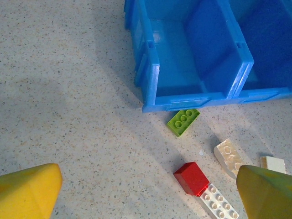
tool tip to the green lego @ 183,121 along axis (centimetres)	20.6
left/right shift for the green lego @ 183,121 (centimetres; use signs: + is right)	6.2
